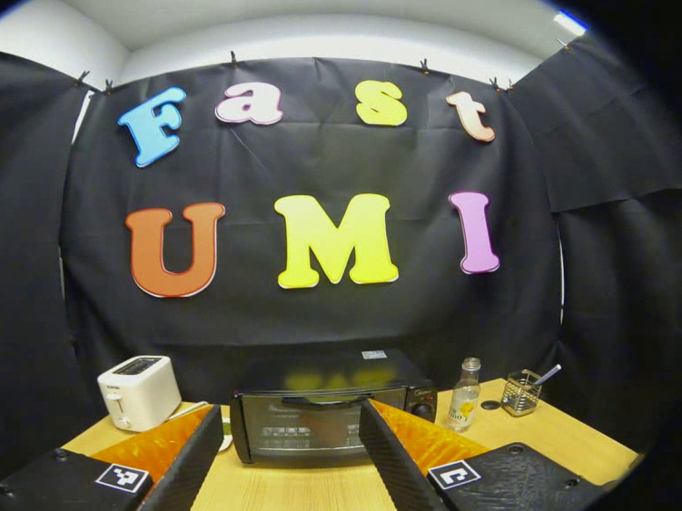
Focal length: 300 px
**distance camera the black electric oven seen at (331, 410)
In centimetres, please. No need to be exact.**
Approx. 41 centimetres.

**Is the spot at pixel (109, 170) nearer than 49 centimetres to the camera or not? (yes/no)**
No.

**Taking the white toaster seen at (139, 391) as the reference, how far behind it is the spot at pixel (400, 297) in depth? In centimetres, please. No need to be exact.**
Approx. 38 centimetres.

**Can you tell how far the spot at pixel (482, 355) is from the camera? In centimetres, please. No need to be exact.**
Approx. 85 centimetres.

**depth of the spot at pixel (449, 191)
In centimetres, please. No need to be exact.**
Approx. 90 centimetres.

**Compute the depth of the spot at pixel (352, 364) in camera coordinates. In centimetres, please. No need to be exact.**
Approx. 53 centimetres.

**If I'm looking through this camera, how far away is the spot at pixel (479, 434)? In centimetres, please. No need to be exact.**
Approx. 47 centimetres.

